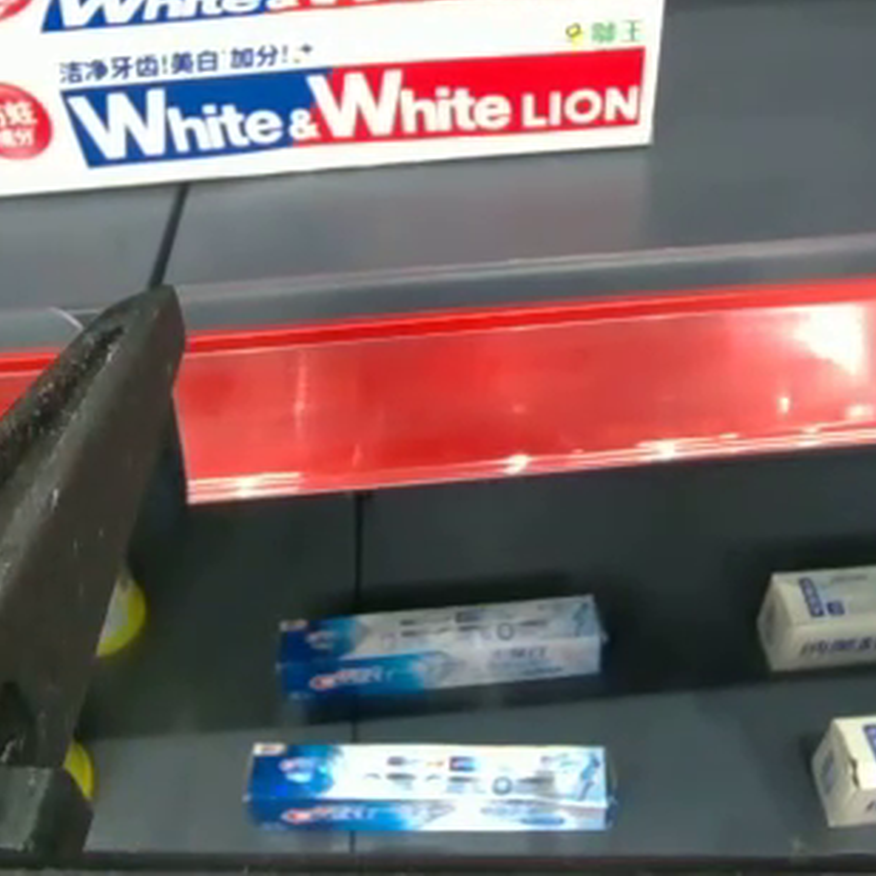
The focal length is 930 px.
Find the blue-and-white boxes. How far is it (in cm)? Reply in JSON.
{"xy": [433, 655], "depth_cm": 58.6}
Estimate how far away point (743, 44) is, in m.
0.311
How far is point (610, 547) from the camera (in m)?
0.681
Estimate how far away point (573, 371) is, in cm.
21.9
